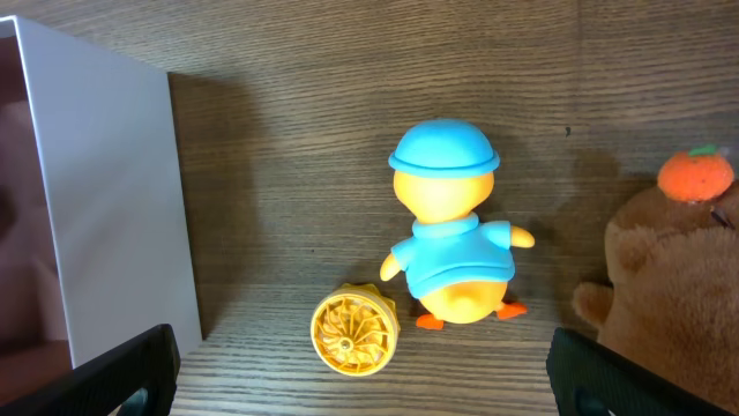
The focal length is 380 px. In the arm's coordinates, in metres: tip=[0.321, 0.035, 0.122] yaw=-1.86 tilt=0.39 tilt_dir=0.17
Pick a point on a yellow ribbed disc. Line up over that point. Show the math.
Yellow ribbed disc: pixel (353, 331)
Spot straight below the gripper: (402, 258)
Error right in the image ≈ -0.028 m
Error up in the image ≈ -0.045 m
Image right, in the arm's axes = (cos(yaw), sin(yaw)) = (cos(-1.86), sin(-1.86)) = (-0.285, -0.958)
Image up, in the arm's axes = (-sin(yaw), cos(yaw)) = (0.958, -0.285)
Move = error right * image right + error up * image up = -0.028 * (-0.285, -0.958) + (-0.045) * (0.958, -0.285) = (-0.035, 0.040) m
New position = tip + move = (0.321, 0.035) + (-0.035, 0.040) = (0.286, 0.075) m
Distance to move = sqrt((-0.035)^2 + 0.040^2) = 0.053 m
Lined up before the move (within 0.02 m)? 0.053 >= 0.02, so no
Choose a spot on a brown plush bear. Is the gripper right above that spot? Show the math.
Brown plush bear: pixel (663, 288)
Spot straight below the gripper: (402, 258)
Error right in the image ≈ 0.106 m
Error up in the image ≈ -0.002 m
Image right, in the arm's axes = (cos(yaw), sin(yaw)) = (cos(-1.86), sin(-1.86)) = (-0.285, -0.958)
Image up, in the arm's axes = (-sin(yaw), cos(yaw)) = (0.958, -0.285)
Move = error right * image right + error up * image up = 0.106 * (-0.285, -0.958) + (-0.002) * (0.958, -0.285) = (-0.032, -0.101) m
New position = tip + move = (0.321, 0.035) + (-0.032, -0.101) = (0.289, -0.066) m
Distance to move = sqrt((-0.032)^2 + (-0.101)^2) = 0.106 m
Lined up (within 0.02 m)? 0.106 >= 0.02, so no
